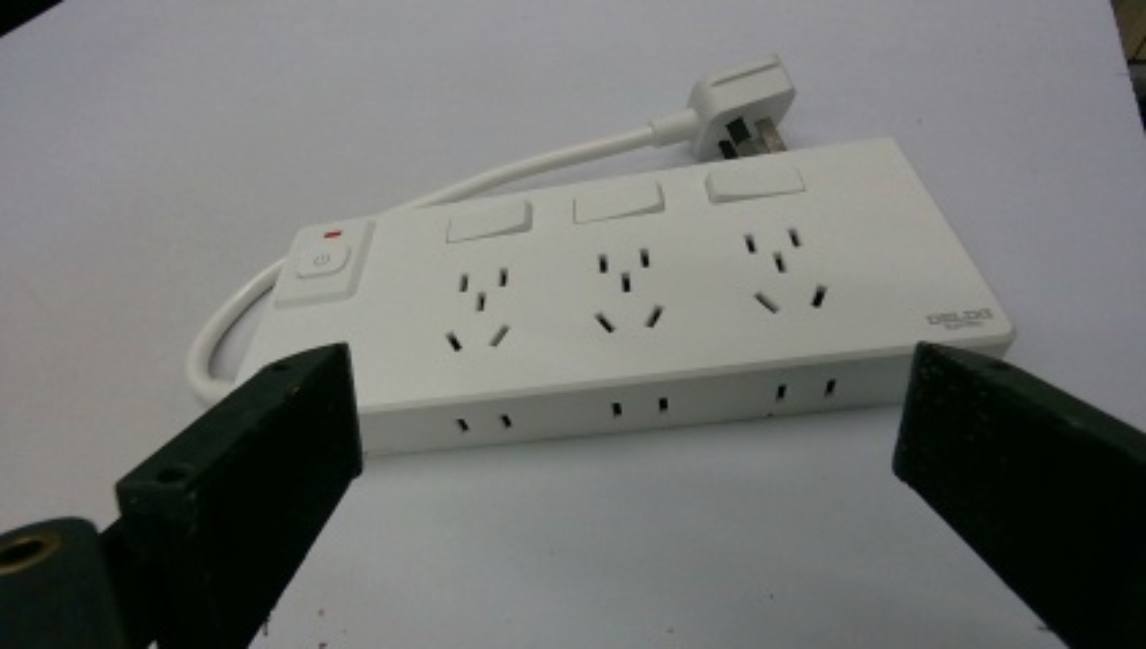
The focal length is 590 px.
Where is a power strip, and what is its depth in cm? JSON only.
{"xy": [723, 290], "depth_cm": 16.4}
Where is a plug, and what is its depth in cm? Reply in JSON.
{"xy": [741, 98], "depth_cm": 20.9}
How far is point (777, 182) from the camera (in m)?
0.185
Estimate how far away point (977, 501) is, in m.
0.079
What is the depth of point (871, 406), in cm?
16.1
